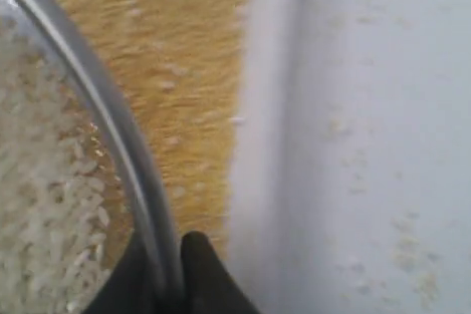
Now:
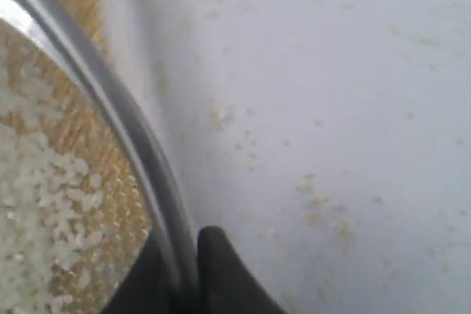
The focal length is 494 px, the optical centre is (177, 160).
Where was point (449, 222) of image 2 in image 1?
out of view
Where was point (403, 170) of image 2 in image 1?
out of view
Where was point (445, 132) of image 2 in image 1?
out of view
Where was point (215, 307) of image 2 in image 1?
on the gripper
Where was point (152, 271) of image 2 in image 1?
on the gripper
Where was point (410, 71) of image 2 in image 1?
out of view
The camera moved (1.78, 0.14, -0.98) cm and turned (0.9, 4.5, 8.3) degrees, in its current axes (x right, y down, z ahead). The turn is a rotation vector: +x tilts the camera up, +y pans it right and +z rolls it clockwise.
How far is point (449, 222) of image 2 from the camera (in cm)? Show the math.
Match in image 1: out of view, so can't triangulate
Depth ≈ 18.4 cm
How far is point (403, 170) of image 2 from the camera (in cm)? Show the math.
Match in image 1: out of view, so can't triangulate
Depth ≈ 18.4 cm
